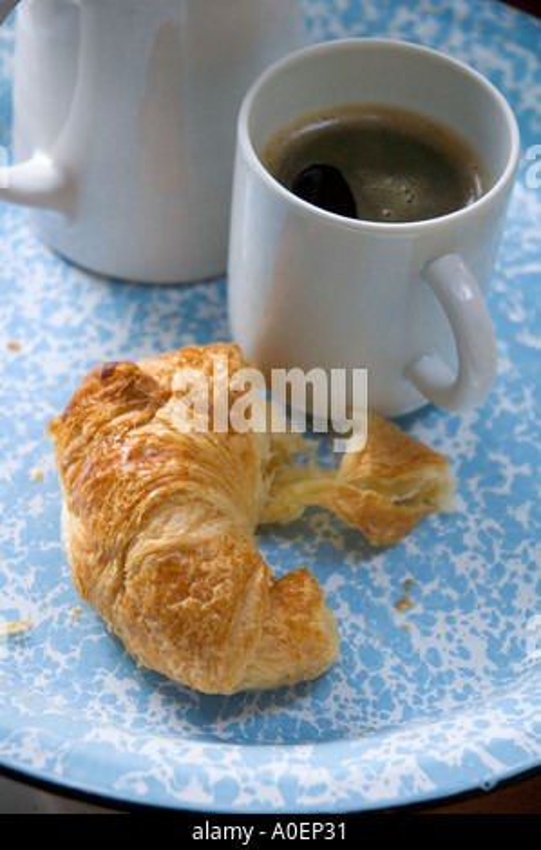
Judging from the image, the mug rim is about 0.081 m long.
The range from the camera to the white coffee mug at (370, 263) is 0.482 m.
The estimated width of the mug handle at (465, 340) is 0.026 m.
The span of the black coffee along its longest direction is 0.071 m.
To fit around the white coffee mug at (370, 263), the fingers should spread 0.080 m.
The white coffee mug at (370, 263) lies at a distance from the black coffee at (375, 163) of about 0.059 m.
